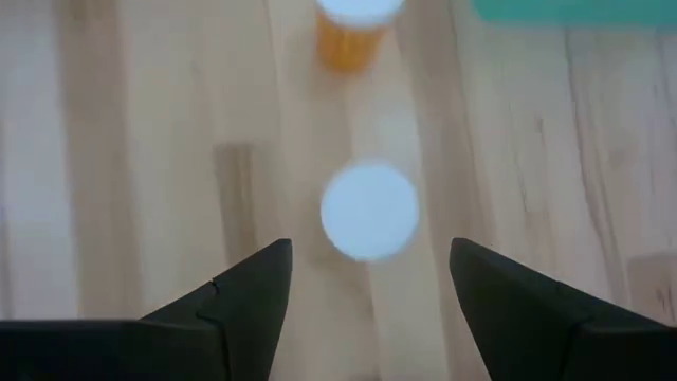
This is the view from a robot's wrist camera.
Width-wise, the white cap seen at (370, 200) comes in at 5 centimeters.
